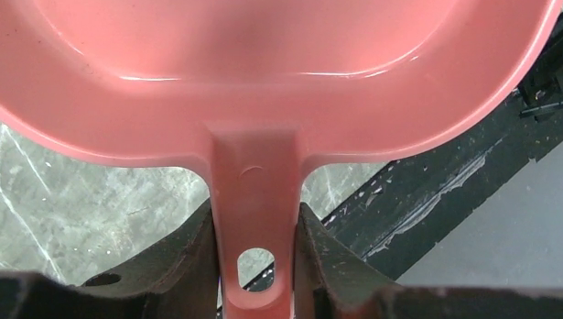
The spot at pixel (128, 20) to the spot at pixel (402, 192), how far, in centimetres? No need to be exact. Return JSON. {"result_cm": 34}
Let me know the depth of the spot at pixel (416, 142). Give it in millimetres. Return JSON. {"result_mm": 109}
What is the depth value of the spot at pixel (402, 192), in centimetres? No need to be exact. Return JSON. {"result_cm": 41}
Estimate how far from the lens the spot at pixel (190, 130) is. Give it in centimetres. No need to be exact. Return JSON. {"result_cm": 12}
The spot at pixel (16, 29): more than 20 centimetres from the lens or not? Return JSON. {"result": false}
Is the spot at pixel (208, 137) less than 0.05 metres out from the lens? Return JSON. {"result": false}
